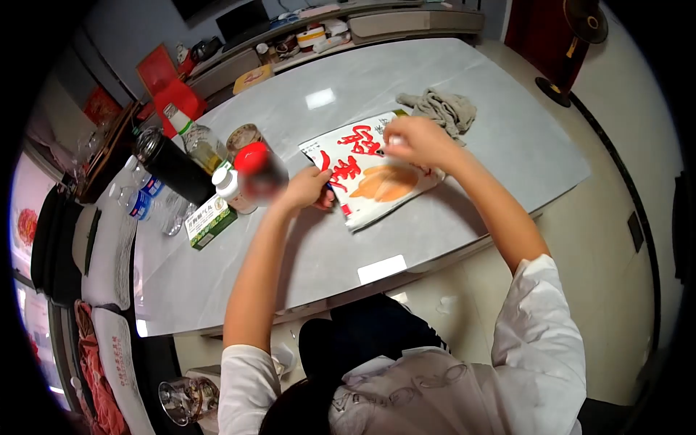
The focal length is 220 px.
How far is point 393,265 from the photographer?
34.2cm

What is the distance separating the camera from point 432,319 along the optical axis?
0.721 meters

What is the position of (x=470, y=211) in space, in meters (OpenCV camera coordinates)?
(0.213, -0.028, 0.351)

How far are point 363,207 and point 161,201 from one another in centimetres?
48.6

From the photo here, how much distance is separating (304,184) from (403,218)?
0.560 feet

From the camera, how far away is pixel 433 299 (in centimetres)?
73.8

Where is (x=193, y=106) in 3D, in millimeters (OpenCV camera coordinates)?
(-1167, -893, 1164)

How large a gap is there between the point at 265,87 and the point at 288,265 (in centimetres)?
60.3

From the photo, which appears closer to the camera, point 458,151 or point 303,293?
point 458,151

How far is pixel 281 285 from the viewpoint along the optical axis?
0.364 metres

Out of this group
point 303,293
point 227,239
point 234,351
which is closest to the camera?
point 234,351

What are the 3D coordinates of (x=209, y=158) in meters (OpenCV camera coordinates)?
(-0.329, -0.159, 0.427)

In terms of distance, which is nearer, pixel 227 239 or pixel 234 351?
pixel 234 351

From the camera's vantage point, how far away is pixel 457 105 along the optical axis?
1.222ft

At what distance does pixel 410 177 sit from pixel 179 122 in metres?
0.452

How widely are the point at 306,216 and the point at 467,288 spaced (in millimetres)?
632

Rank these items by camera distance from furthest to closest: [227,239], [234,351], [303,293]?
[227,239], [303,293], [234,351]

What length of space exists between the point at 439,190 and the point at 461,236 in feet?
0.299

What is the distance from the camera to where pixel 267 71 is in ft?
3.543

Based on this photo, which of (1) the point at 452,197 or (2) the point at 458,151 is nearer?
(2) the point at 458,151

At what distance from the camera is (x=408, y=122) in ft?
0.901

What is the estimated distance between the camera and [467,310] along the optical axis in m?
0.683

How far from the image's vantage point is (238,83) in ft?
3.634
